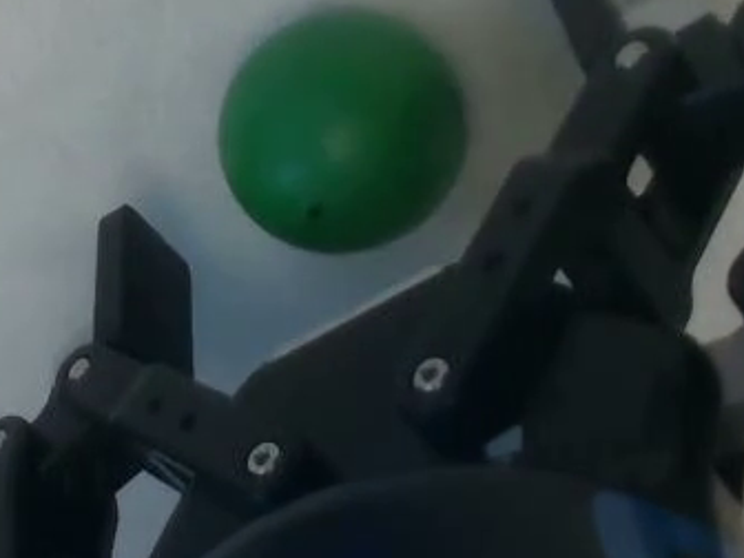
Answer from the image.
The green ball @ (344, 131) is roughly 1.6 inches across.
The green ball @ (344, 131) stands 1.6 inches high.
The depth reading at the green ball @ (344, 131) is 8.6 inches.
